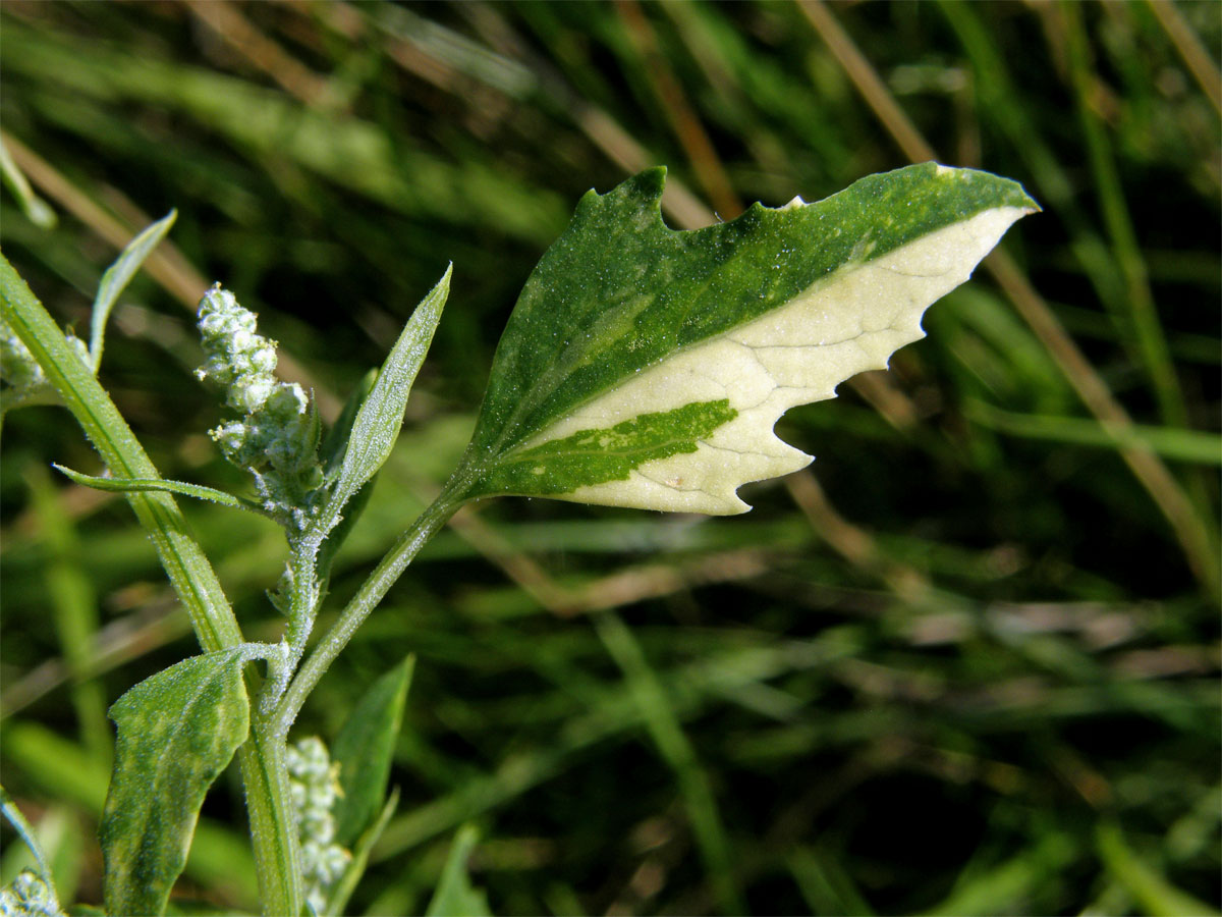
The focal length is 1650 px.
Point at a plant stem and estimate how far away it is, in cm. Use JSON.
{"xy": [368, 601], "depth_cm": 13.2}
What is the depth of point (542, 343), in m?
0.14
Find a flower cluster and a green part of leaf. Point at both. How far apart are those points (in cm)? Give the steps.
Flower cluster: at (263, 411), depth ≈ 12.7 cm
Green part of leaf: at (723, 324), depth ≈ 13.3 cm
Offset in the image plane ≈ 3.7 cm
Depth offset = 13.3 - 12.7 = 0.6 cm
Straight-line distance = sqrt(offset in the image plane^2 + depth offset^2) = sqrt(3.7^2 + 0.6^2) = 3.7 cm
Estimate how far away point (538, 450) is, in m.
0.14
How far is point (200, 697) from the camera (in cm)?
12.2
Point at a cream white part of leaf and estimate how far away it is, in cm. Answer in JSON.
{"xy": [778, 368], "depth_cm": 13.3}
